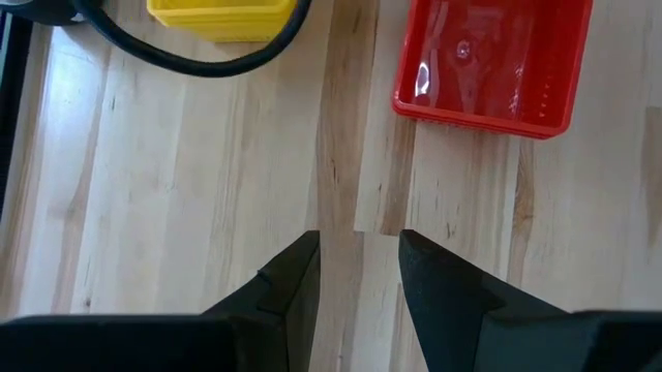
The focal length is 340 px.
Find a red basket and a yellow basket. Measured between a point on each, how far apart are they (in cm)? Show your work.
Red basket: at (490, 60), depth ≈ 29.1 cm
Yellow basket: at (223, 20), depth ≈ 26.1 cm
Gap across the image ≈ 22.5 cm
Depth gap = 29.1 - 26.1 = 3.0 cm
Total distance = √(gap across the image² + depth gap²) = √(22.5² + 3.0²) = 22.7 cm
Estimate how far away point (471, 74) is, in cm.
29.2
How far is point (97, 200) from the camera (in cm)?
33.3
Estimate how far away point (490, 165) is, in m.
0.29
